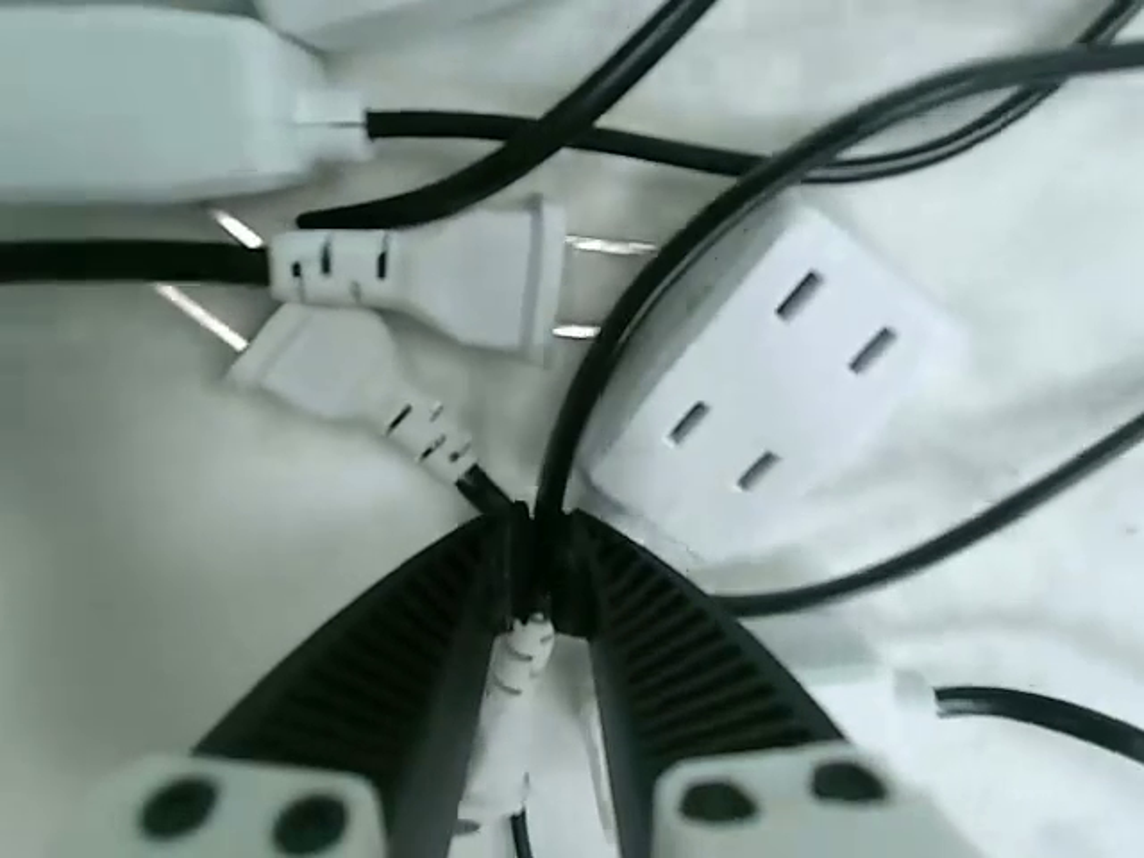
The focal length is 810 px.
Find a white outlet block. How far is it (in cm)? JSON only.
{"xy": [769, 383], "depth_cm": 11.8}
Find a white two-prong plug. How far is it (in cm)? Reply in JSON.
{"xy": [431, 276], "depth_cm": 11.7}
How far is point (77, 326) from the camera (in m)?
0.135
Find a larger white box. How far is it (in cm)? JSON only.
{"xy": [145, 99], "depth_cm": 9.8}
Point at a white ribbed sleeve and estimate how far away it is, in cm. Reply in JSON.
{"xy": [521, 676], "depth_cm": 13.2}
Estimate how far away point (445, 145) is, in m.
0.119
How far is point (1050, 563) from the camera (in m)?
0.138
